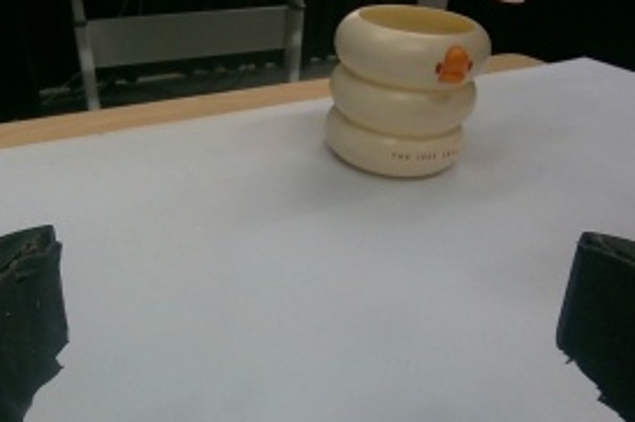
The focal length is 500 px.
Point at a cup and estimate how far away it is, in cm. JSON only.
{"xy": [413, 49], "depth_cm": 30.2}
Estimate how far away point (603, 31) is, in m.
0.95
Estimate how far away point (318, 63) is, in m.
2.41
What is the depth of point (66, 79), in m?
1.77
